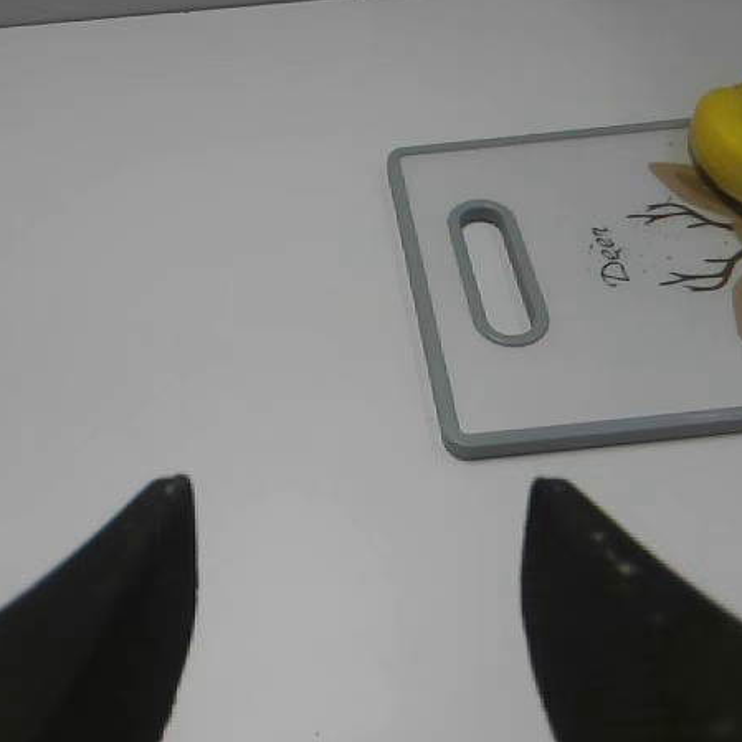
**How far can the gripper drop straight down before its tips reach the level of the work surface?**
roughly 22.7 cm

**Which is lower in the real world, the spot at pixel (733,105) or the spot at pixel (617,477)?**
the spot at pixel (617,477)

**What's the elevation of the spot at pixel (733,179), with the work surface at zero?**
roughly 3.0 cm

